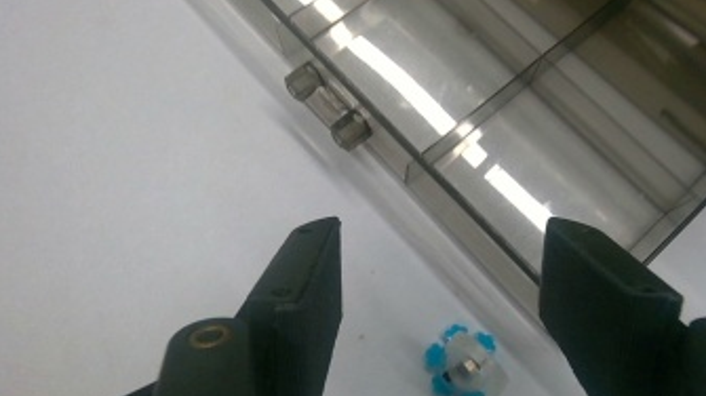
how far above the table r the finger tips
Approx. 4.8 centimeters.
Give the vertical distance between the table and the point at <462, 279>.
Approx. 0.0 centimeters.
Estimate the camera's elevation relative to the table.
Approx. 15.6 centimeters.
